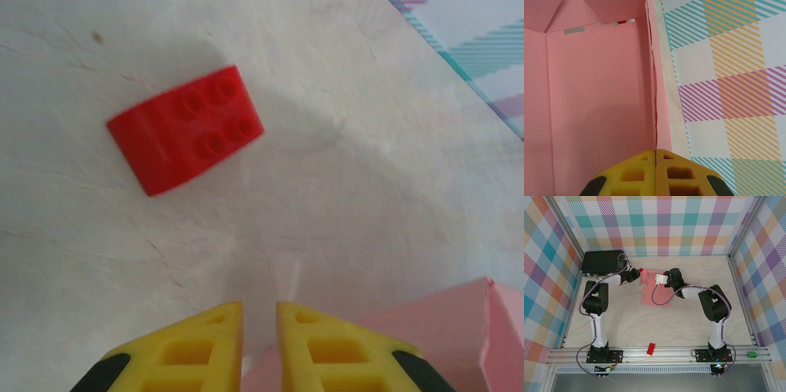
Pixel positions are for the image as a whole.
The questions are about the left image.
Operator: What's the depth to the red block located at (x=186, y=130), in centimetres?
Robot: Approximately 11.7 centimetres
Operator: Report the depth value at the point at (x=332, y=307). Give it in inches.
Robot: Approximately 7.7 inches
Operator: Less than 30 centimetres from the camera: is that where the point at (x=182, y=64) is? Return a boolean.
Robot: True
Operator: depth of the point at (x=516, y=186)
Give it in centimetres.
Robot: Approximately 51.3 centimetres
